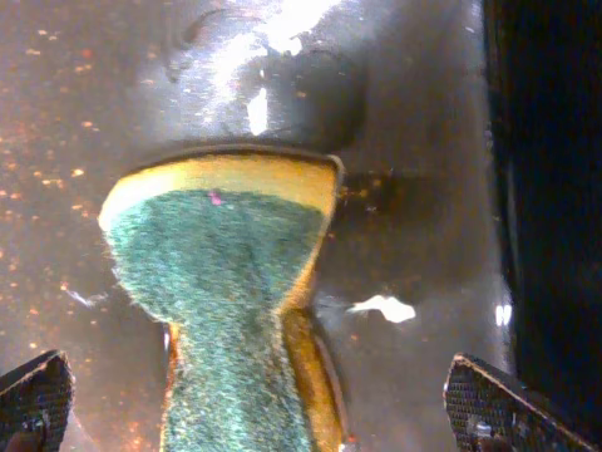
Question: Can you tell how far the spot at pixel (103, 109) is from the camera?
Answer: 10.6 cm

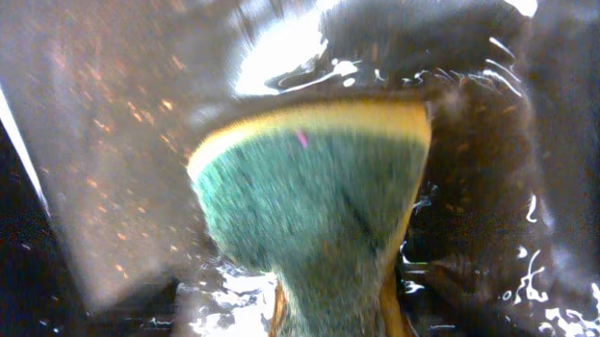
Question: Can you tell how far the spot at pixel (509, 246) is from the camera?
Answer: 8.5 cm

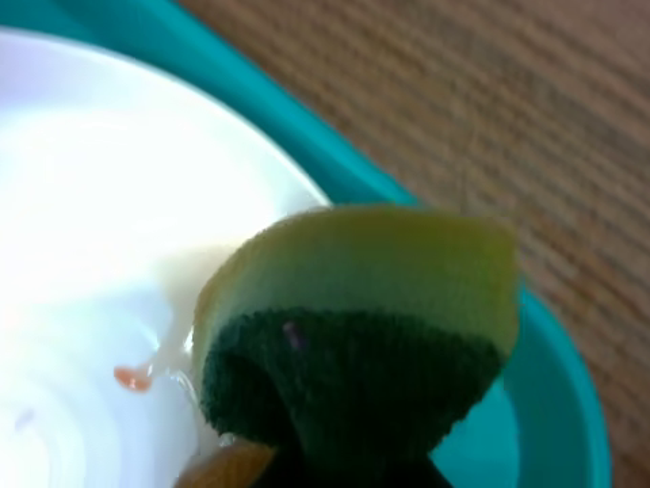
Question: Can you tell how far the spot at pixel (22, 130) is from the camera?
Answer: 10.9 cm

